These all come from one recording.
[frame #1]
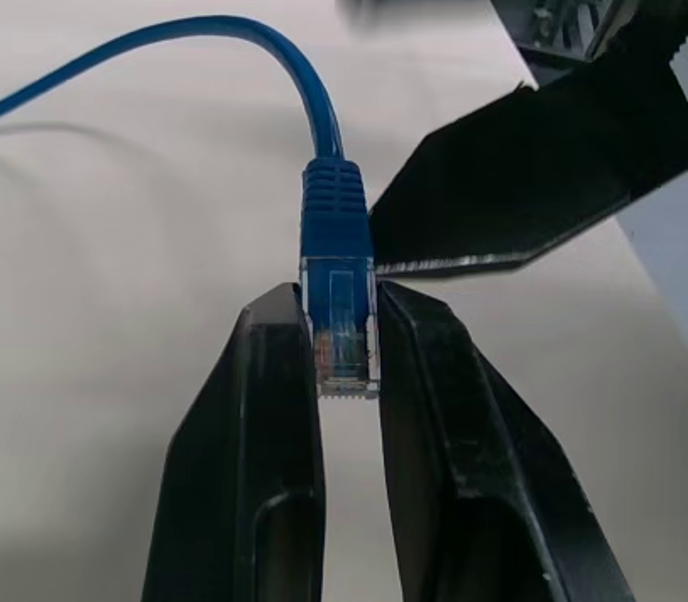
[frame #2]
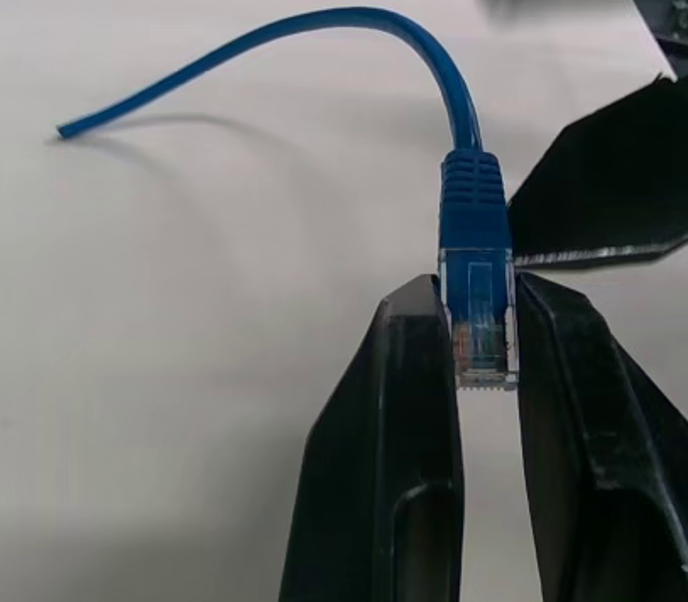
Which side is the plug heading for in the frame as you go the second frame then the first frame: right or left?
left
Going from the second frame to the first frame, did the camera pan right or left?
right
